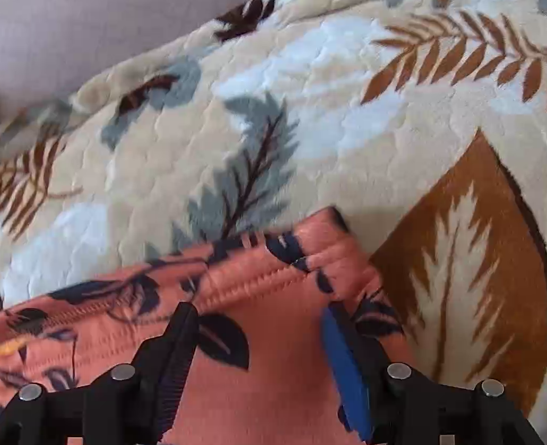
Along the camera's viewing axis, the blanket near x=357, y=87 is 17.6 centimeters out.
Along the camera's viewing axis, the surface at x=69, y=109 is 24.0 centimeters out.
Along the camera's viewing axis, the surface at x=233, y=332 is 11.3 centimeters out.
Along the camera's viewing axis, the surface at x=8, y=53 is 19.6 centimeters out.
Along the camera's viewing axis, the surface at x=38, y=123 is 23.8 centimeters out.
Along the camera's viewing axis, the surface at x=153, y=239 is 16.0 centimeters out.
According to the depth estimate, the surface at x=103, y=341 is 12.0 centimeters from the camera.
